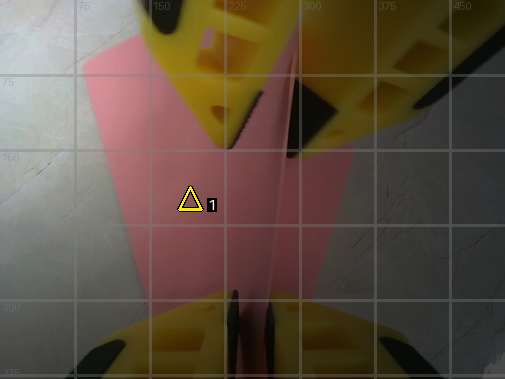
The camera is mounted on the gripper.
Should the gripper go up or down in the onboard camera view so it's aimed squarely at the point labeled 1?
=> Pointing the TCP at the point labeled 1 means moving it in the image up.
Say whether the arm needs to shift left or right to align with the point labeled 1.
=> Relative to my fingers, the point labeled 1 is on my left.
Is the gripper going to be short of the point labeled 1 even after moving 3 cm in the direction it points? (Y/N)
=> Y
